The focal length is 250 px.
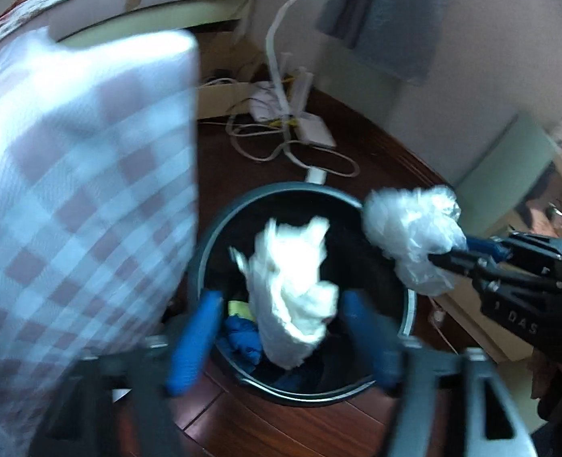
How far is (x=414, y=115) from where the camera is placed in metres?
0.612

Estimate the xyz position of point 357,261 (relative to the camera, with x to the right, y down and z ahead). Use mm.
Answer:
(109, 47, 337)

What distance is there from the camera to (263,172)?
61.0 cm

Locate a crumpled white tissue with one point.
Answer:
(291, 286)

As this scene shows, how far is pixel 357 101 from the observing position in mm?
706

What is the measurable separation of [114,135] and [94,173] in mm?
14

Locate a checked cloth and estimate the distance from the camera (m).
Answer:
[70, 181], 0.055 m

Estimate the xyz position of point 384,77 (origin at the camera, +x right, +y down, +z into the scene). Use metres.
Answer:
(0.311, -0.452, 0.594)

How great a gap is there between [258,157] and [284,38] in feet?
1.614

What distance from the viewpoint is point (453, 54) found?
1.329 feet

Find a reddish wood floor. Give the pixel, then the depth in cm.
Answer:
(287, 431), 33.3 cm

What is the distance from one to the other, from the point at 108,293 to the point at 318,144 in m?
0.662

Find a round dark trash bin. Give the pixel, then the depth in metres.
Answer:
(223, 230), 0.250 metres

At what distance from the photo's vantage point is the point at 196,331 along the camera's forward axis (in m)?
0.089

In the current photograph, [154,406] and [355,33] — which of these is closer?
[154,406]

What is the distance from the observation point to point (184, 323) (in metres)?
0.093

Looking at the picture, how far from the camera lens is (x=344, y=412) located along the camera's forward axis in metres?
0.366

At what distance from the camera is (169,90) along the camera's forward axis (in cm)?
6.7

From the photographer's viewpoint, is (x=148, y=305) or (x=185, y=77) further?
(x=148, y=305)

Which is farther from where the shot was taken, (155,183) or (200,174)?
(200,174)

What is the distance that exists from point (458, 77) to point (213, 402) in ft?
3.051
